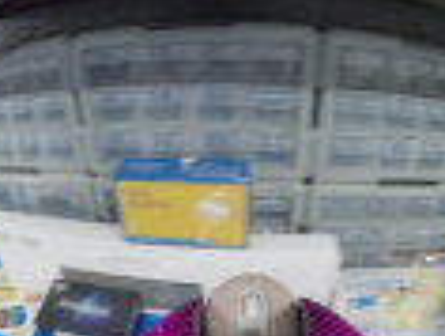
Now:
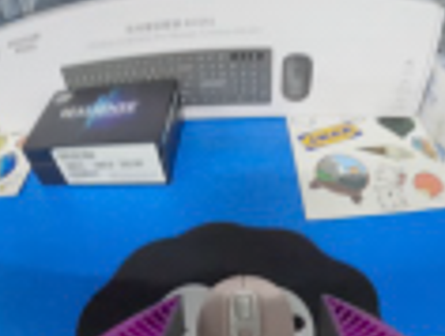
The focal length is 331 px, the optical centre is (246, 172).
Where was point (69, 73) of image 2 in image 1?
[64, 270]
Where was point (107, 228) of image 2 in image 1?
out of view
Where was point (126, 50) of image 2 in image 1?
[103, 269]
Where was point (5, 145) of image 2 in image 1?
[17, 297]
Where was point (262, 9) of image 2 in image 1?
[192, 261]
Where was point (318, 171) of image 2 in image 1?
out of view
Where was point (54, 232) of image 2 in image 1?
out of view
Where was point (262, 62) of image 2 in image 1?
[195, 290]
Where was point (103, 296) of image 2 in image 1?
out of view
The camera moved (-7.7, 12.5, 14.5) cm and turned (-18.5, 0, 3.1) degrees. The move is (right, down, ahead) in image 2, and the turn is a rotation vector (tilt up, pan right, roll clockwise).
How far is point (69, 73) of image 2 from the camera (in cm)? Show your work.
Same point in image 1: (64, 270)
Lens distortion: too large to triangulate
Depth by eye: about 30.6 cm
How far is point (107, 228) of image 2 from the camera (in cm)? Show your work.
Same point in image 1: out of view, so can't triangulate
Depth by eye: about 26.0 cm
